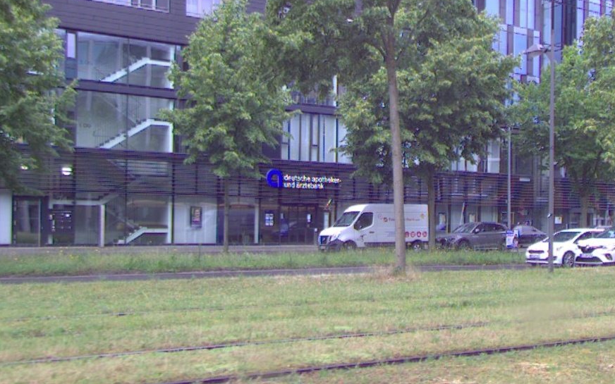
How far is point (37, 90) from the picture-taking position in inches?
887

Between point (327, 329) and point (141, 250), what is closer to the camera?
point (327, 329)

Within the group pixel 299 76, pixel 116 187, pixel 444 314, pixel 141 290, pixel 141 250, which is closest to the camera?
pixel 444 314

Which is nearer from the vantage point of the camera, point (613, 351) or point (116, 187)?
point (613, 351)

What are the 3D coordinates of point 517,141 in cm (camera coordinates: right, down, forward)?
(1144, -266, 3724)

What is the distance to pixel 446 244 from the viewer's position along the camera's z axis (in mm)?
32040

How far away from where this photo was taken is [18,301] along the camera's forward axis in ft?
34.9

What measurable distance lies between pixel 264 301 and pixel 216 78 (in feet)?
53.8

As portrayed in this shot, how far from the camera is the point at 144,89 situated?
38.9 meters

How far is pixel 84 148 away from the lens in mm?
37474

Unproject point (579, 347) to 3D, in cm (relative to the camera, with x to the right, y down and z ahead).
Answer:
(286, 158, 709)

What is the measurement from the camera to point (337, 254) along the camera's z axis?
81.2 ft

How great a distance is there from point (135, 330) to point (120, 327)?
18cm

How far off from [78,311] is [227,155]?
49.3 ft

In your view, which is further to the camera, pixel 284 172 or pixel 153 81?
pixel 284 172

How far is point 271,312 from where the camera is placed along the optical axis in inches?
367

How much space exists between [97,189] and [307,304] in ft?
97.1

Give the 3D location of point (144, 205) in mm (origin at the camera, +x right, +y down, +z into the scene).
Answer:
(-9584, 795, 41931)

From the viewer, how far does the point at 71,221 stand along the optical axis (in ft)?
122

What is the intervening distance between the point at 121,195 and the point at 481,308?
112ft

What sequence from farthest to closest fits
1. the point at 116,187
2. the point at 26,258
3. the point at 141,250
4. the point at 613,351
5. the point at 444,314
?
1. the point at 116,187
2. the point at 141,250
3. the point at 26,258
4. the point at 444,314
5. the point at 613,351

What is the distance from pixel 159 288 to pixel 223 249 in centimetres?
993

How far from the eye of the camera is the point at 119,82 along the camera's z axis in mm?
38213
